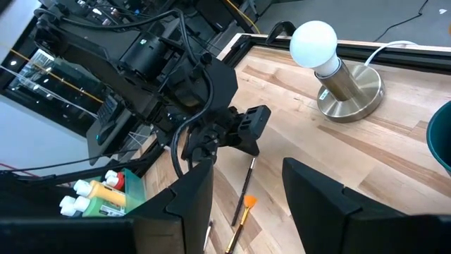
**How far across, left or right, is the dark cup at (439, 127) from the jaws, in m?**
right by 0.154 metres

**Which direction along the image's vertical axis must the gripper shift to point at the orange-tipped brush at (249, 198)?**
down

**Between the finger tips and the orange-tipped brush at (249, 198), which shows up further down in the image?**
the orange-tipped brush at (249, 198)

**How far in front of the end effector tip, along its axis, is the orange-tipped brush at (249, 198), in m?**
0.227 metres

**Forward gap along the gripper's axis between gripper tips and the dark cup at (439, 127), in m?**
0.071 metres

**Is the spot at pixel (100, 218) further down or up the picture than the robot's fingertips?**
down

